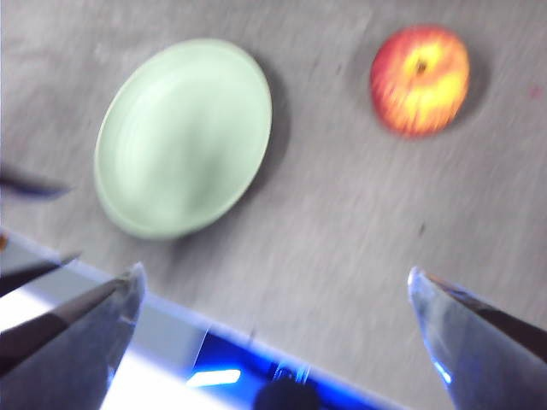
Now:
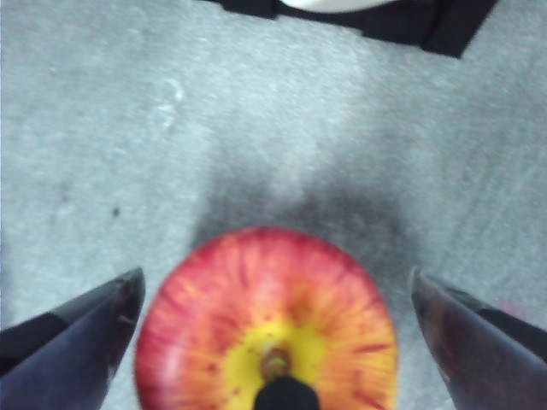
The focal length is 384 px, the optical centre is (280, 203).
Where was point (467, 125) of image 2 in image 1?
[513, 15]
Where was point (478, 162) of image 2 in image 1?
[518, 30]
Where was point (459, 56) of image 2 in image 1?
out of view
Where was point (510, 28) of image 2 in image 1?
out of view
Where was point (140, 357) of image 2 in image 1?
[373, 68]
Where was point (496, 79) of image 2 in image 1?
out of view
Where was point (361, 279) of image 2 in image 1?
[452, 40]
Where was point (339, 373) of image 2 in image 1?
[443, 63]
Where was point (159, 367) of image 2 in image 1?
[381, 66]
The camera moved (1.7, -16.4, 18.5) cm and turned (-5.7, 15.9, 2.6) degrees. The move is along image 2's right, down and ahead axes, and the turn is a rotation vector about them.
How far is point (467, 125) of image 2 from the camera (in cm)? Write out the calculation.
Same point in image 1: (513, 15)
Lens distortion: small
Without the rotation = (513, 15) rotated by (5.7, -15.9, -2.6) degrees = (385, -17)
Parallax in y = -17 - 125 = -142 px
Pixels from centre = -17 - 203 = -220 px
Depth = (focal length * move down - pixels from centre * move ahead) / parallax = (384 * (-16.4) - (-220) * 18.5) / (-142) = (-6297.6 - (-4070)) / (-142) = -2227.6 / (-142) = 15.7 cm
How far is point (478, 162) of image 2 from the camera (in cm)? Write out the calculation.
Same point in image 1: (518, 30)
Lens distortion: small
Without the rotation = (518, 30) rotated by (5.7, -15.9, -2.6) degrees = (389, -2)
Parallax in y = -2 - 162 = -164 px
Pixels from centre = -2 - 203 = -205 px
Depth = (focal length * move down - pixels from centre * move ahead) / parallax = (384 * (-16.4) - (-205) * 18.5) / (-164) = (-6297.6 - (-3792.5)) / (-164) = -2505.1 / (-164) = 15.3 cm
